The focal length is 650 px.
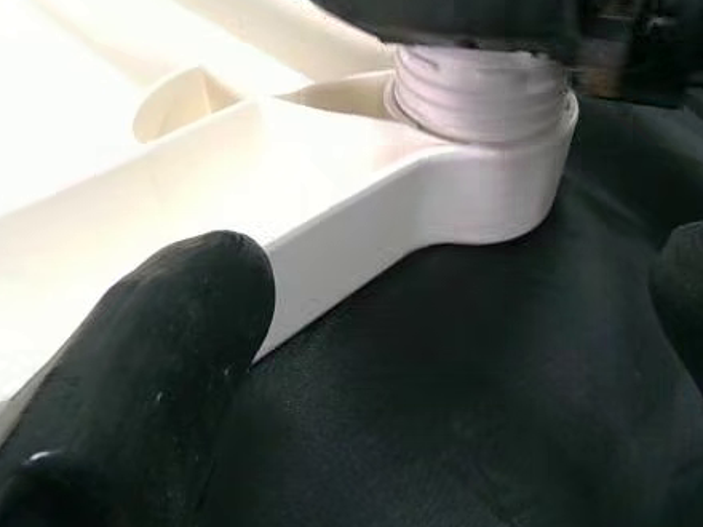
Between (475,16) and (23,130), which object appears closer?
(475,16)

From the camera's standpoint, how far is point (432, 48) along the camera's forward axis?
140 millimetres

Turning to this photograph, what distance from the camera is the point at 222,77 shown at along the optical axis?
7.57 inches

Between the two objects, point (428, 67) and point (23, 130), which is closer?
point (428, 67)

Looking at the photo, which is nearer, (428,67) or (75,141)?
(428,67)

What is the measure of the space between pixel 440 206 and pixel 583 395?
5.8cm

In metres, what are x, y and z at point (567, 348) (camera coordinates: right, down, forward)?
(0.051, 0.020, 0.149)

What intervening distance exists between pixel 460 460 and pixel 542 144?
0.255 feet

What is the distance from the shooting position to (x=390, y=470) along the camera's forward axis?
0.134 m

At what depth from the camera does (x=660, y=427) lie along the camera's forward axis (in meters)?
0.132

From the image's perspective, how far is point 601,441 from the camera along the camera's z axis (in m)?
0.131

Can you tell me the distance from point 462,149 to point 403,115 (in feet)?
0.059

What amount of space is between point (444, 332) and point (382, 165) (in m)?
0.044

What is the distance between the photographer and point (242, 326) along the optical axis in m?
0.089

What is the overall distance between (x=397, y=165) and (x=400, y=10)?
0.036 metres

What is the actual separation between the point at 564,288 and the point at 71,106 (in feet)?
0.544

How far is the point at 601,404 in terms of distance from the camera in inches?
5.38

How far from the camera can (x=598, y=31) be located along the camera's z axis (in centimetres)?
11.9

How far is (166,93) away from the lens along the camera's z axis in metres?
0.199

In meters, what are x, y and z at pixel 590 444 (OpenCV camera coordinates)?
(0.049, 0.037, 0.131)

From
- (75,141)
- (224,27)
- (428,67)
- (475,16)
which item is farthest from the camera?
(224,27)

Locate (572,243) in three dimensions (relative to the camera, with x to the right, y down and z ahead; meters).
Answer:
(0.063, -0.005, 0.178)

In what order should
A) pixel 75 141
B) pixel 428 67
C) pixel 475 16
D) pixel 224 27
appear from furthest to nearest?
1. pixel 224 27
2. pixel 75 141
3. pixel 428 67
4. pixel 475 16
